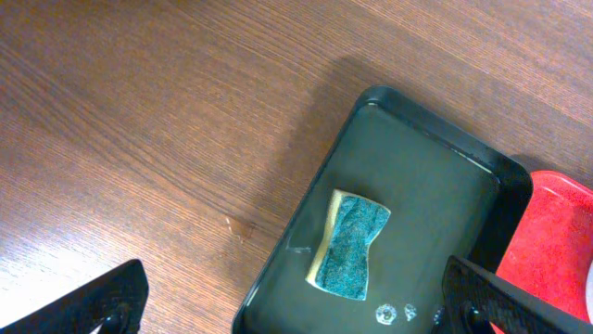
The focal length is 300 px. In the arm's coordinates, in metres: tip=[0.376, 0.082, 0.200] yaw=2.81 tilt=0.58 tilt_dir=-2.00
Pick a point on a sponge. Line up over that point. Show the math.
Sponge: pixel (357, 216)
Spot straight below the gripper: (283, 227)
Gap right in the image ~ 0.067 m
Gap up in the image ~ 0.010 m
Image right, in the arm's axes = (cos(yaw), sin(yaw)) = (cos(2.81), sin(2.81)) = (-0.946, 0.326)
Image up, in the arm's axes = (-sin(yaw), cos(yaw)) = (-0.326, -0.946)
Move = gap right * image right + gap up * image up = 0.067 * (-0.946, 0.326) + 0.010 * (-0.326, -0.946) = (-0.067, 0.012) m
Target = tip + move = (0.376, 0.082) + (-0.067, 0.012) = (0.309, 0.094) m
Length of the move = sqrt((-0.067)**2 + 0.012**2) = 0.068 m
Lined up before moving (within 0.02 m)? 0.068 >= 0.02, so no
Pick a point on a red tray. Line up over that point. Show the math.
Red tray: pixel (544, 265)
Spot straight below the gripper: (283, 227)
Gap right in the image ~ 0.276 m
Gap up in the image ~ -0.040 m
Image right, in the arm's axes = (cos(yaw), sin(yaw)) = (cos(2.81), sin(2.81)) = (-0.946, 0.326)
Image up, in the arm's axes = (-sin(yaw), cos(yaw)) = (-0.326, -0.946)
Move = gap right * image right + gap up * image up = 0.276 * (-0.946, 0.326) + (-0.040) * (-0.326, -0.946) = (-0.248, 0.128) m
Target = tip + move = (0.376, 0.082) + (-0.248, 0.128) = (0.128, 0.210) m
Length of the move = sqrt((-0.248)**2 + 0.128**2) = 0.279 m
Lined up before moving (within 0.02 m)? 0.279 >= 0.02, so no
